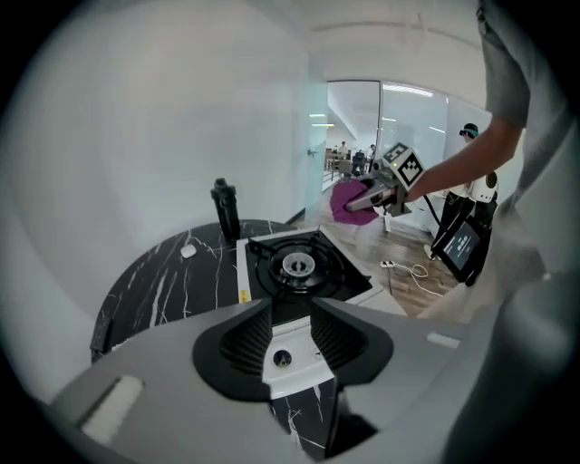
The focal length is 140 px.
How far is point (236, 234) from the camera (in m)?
0.504
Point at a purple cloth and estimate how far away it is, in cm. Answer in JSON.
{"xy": [345, 190], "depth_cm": 27.6}
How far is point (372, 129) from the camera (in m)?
2.318
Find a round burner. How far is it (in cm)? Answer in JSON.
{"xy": [299, 265], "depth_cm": 26.3}
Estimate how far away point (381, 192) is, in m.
0.239
